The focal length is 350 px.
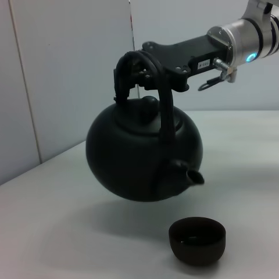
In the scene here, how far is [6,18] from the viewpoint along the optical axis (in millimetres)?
567

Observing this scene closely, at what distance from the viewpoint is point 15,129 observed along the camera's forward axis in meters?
0.596

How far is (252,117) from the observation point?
795mm

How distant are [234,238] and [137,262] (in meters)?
0.100

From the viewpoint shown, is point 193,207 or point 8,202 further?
point 8,202

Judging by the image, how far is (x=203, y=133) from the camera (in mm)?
722

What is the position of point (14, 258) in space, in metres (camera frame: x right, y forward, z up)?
(-0.130, 0.366, -0.124)

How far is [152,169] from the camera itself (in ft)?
1.079

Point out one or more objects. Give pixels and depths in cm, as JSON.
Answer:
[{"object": "small cup", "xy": [197, 240], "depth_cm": 34.8}, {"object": "teapot", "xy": [144, 154], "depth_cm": 33.0}]

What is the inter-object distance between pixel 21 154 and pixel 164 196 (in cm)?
35.6

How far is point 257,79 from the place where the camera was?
84.0 centimetres

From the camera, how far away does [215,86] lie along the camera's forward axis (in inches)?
34.79

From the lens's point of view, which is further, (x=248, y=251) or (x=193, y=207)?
(x=193, y=207)

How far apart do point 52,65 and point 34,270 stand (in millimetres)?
422

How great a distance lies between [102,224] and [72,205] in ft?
0.243

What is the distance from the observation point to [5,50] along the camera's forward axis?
0.569m

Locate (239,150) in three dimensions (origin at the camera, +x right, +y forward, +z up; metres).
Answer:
(0.168, 0.605, -0.018)

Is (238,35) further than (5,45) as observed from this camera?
No
